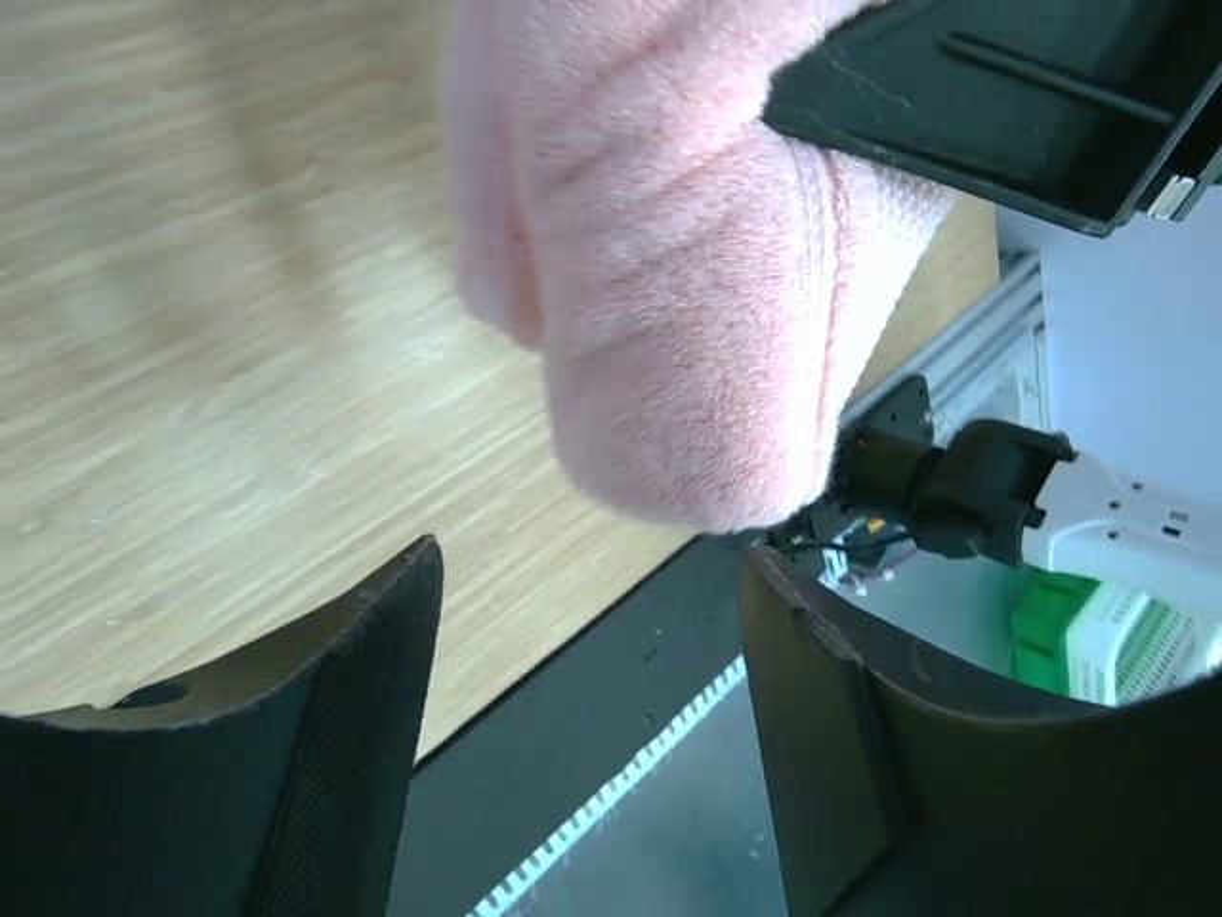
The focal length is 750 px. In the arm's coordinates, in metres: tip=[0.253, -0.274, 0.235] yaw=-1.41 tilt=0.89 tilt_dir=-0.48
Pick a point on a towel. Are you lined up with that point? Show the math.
Towel: pixel (701, 268)
Going straight down, the gripper lands at: (291, 421)
Gap right in the image ≈ 0.031 m
Gap up in the image ≈ 0.056 m
Image right, in the arm's axes = (cos(yaw), sin(yaw)) = (cos(-1.41), sin(-1.41)) = (0.160, -0.987)
Image up, in the arm's axes = (-sin(yaw), cos(yaw)) = (0.987, 0.160)
Move = gap right × image right + gap up × image up = 0.031 × (0.160, -0.987) + 0.056 × (0.987, 0.160) = (0.060, -0.022) m
Target = tip + move = (0.253, -0.274) + (0.060, -0.022) = (0.313, -0.296) m
Distance to move = √(0.060² + (-0.022)²) = 0.064 m
Lined up (within 0.02 m)? 0.064 ≥ 0.02, so no
